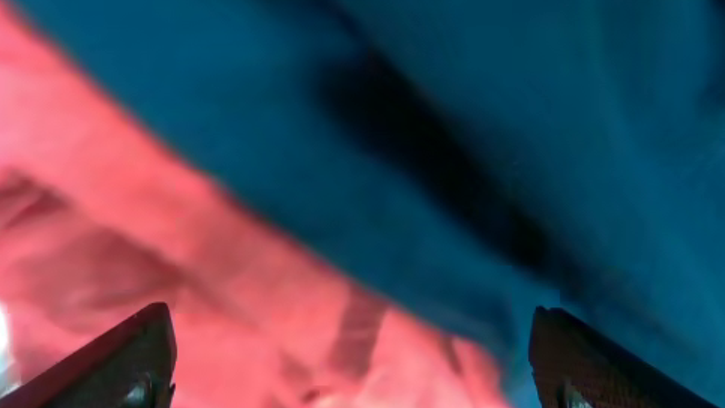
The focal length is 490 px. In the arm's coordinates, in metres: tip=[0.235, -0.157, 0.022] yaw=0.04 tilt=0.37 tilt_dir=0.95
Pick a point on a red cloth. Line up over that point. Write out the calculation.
Red cloth: pixel (186, 287)
Going straight down, the gripper lands at: (342, 287)
Error right in the picture ≈ -0.035 m
Error up in the picture ≈ 0.002 m
Picture right, in the arm's axes = (cos(yaw), sin(yaw)) = (cos(0.04), sin(0.04)) = (0.999, 0.040)
Picture up, in the arm's axes = (-sin(yaw), cos(yaw)) = (-0.040, 0.999)
Move = error right · picture right + error up · picture up = -0.035 · (0.999, 0.040) + 0.002 · (-0.040, 0.999) = (-0.035, 0.001) m
Target = tip + move = (0.235, -0.157) + (-0.035, 0.001) = (0.200, -0.156) m
Length of the move = √((-0.035)² + 0.001²) = 0.035 m
Lined up to begin with (within 0.02 m)? 0.035 ≥ 0.02, so no
